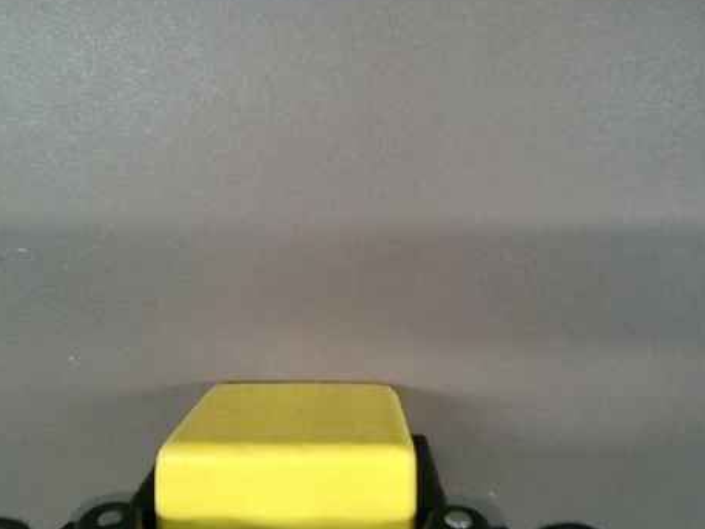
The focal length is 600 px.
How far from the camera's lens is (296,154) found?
15.1 cm

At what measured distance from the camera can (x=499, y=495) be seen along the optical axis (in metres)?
0.17

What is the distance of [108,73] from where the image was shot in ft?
0.49

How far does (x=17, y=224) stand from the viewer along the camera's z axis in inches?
6.14

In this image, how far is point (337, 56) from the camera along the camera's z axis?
14.7 cm

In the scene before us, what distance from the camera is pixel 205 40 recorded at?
14.7cm

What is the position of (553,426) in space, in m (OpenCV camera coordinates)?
(0.054, 0.043, 0.161)

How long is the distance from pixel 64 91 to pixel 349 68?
0.07 metres

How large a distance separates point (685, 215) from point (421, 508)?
0.320 ft

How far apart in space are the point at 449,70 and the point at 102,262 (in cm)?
10.3

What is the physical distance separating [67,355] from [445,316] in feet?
0.34

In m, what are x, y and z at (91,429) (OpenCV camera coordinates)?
(-0.073, 0.046, 0.165)

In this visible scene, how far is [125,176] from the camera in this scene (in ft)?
0.50

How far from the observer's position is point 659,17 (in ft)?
0.47

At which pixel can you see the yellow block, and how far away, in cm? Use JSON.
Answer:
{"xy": [281, 471], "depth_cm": 10.9}
